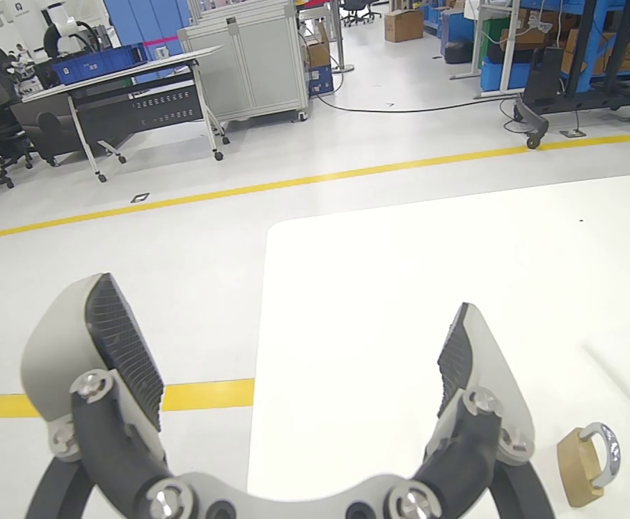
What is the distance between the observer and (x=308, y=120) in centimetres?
303.3

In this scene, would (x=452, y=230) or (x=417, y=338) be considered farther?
(x=452, y=230)

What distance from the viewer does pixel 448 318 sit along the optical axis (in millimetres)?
347

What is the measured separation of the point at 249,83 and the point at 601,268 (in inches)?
120.03

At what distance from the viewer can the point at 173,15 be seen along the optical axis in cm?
356.7

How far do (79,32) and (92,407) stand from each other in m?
3.61

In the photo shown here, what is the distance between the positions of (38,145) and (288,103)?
2.39 m

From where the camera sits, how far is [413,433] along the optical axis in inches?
10.49

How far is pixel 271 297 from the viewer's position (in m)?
0.40

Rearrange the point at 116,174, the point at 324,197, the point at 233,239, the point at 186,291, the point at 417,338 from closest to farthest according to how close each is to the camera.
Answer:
the point at 417,338 → the point at 186,291 → the point at 233,239 → the point at 324,197 → the point at 116,174

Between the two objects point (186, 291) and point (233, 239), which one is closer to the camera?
point (186, 291)

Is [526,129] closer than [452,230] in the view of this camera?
No

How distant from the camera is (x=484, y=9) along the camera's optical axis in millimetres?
2968

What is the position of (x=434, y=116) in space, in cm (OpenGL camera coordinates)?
(92.4, 110.9, -271.8)

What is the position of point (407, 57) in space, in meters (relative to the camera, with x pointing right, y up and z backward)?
(1.111, 2.430, -4.210)

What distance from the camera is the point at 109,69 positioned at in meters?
2.15

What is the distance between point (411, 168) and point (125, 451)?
2275 millimetres

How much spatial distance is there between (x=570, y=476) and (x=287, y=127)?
120.16 inches

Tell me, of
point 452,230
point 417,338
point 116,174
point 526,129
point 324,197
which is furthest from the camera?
point 116,174

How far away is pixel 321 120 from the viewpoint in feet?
9.74

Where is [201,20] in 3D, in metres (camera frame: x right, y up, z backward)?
(-0.867, 1.828, -2.581)

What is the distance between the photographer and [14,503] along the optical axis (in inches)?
34.96

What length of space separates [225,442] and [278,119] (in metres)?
2.85
